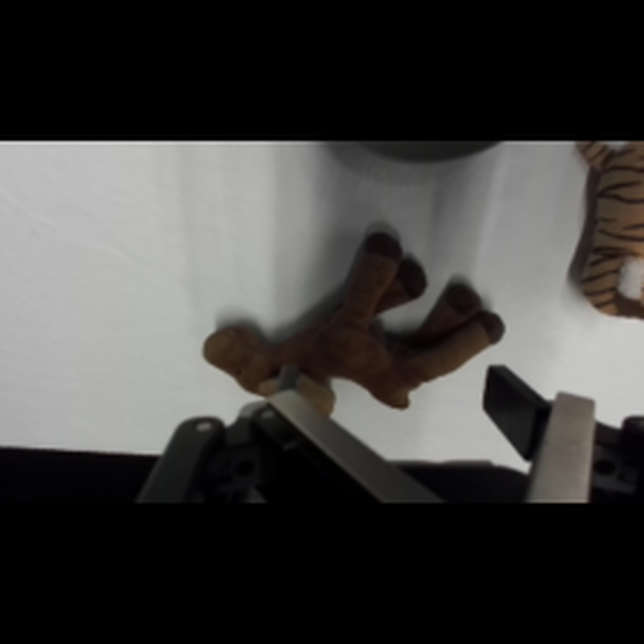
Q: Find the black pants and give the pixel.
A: no black pants in this image
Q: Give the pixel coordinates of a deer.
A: <366, 337>
